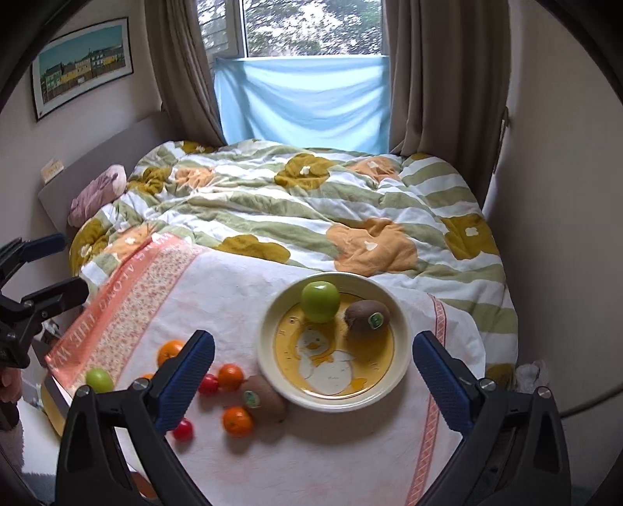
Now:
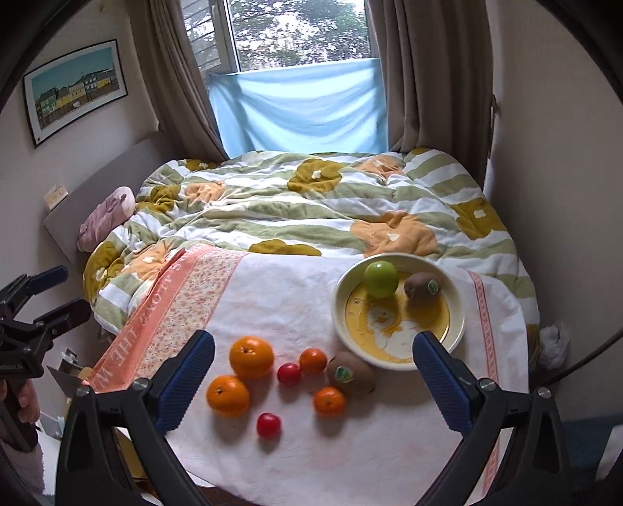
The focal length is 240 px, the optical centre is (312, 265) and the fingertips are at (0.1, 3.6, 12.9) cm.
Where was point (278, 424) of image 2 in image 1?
[191, 430]
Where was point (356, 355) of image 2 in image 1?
[269, 383]
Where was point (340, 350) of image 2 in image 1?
[257, 372]
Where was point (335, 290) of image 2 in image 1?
[268, 307]
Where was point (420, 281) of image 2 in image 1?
[363, 311]
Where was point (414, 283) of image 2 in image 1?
[355, 312]
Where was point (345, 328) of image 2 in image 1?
[271, 349]
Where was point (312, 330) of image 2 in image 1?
[241, 343]
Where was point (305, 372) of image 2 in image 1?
[222, 386]
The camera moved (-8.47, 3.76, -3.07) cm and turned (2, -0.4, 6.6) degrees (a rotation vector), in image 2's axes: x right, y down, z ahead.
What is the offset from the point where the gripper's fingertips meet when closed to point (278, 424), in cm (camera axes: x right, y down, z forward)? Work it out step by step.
Same point in image 1: (191, 430)
Lens distortion: too large to triangulate
Depth by eye ≈ 23.7 cm
Right of the camera ≈ -3.9 cm
Down from the camera ≈ 18.9 cm
Offset = (right, down, depth) − fingertips = (-3.9, 18.9, 23.7) − (0.1, 3.6, 12.9) = (-4.0, 15.3, 10.8) cm
If I closed now, would that point be between the fingertips? no
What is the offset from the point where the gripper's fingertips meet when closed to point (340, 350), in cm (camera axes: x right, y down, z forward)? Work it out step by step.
Same point in image 1: (257, 372)
Lens distortion: small
Corrected for the turn = (257, 372) rotated by (-2, 0.4, -6.6) degrees = (271, 388)
Disparity in x = 271 − 340 = -69 px
Pixels from centre = 271 − 312 = -41 px
Depth = (focal length × move right − pixels from centre × move ahead) / disparity = (240 × (-8.47) − (-41) × (-3.07)) / (-69) = (-2032.8 − 125.87) / (-69) = -2158.67 / (-69) = 31.3 cm
Right of the camera ≈ 3.9 cm
Down from the camera ≈ 11.6 cm
Offset = (right, down, depth) − fingertips = (3.9, 11.6, 31.3) − (0.1, 3.6, 12.9) = (3.8, 8.0, 18.4) cm
If I closed now, would that point be between the fingertips? no
